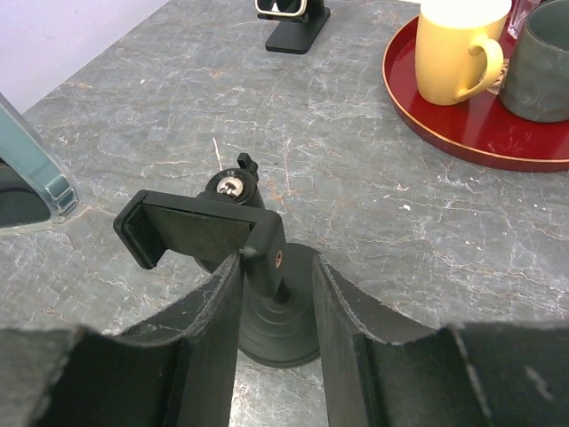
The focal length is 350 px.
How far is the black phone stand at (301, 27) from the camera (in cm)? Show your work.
Actual span ~ 9.0 cm
Edge pixels: (270, 36), (325, 21)
Span in the image = sqrt((325 - 270)**2 + (36 - 21)**2) = 57 px
Distance from the camera = focal length * actual span / span in the image = 350 * 9.0 / 57 = 55.3 cm
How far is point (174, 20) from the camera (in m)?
0.640
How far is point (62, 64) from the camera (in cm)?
63.1
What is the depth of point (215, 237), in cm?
15.4
